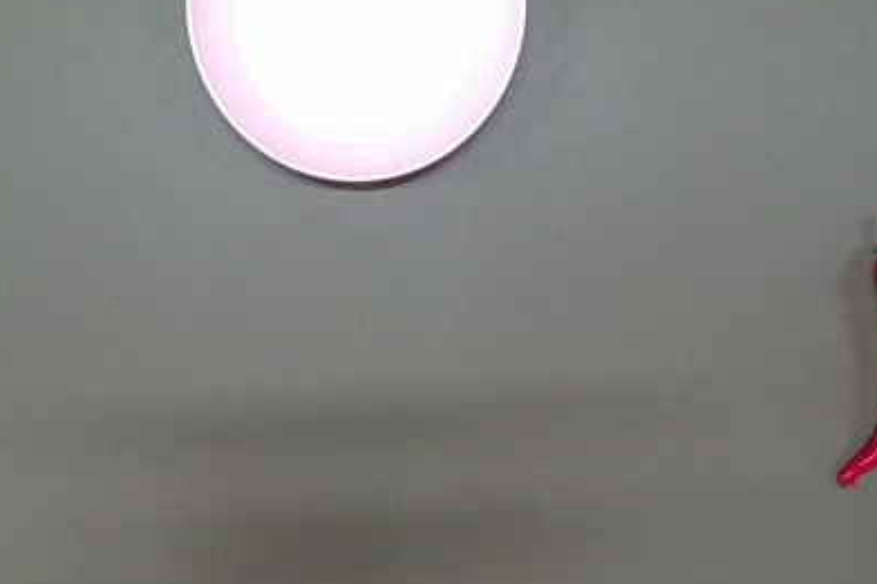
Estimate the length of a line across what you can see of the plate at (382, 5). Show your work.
True size: about 19.7 cm
Edge pixels: (186, 5), (524, 5)
Size in pixels = 524 - 186 = 338 px
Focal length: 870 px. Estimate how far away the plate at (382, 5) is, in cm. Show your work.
Distance = focal length * true size / size in pixels = 870 * 19.7 / 338 = 50.7 cm
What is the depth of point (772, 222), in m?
0.543
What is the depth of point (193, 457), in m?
0.570
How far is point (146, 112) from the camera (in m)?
0.533
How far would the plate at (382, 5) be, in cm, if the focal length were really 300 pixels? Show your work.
Distance = focal length * true size / size in pixels = 300 * 19.7 / 338 = 17.5 cm
